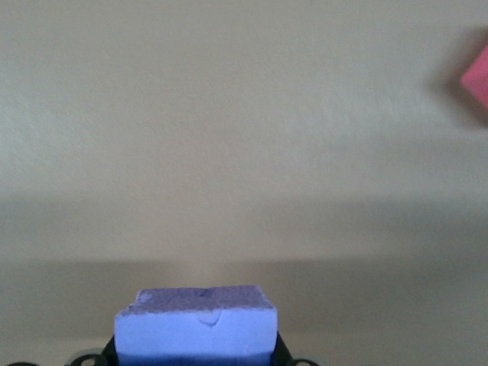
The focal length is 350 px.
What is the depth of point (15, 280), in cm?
27.7
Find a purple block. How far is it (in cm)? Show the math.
Pixel: (194, 346)
Edges: (118, 355), (270, 355)
Apparent size = 270 - 118 = 152 px
Actual size: about 5.4 cm
Depth = focal length * actual size / apparent size = 350 * 5.4 / 152 = 12.4 cm
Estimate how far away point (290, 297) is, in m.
0.298
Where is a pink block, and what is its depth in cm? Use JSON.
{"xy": [486, 79], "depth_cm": 26.8}
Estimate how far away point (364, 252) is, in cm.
29.9
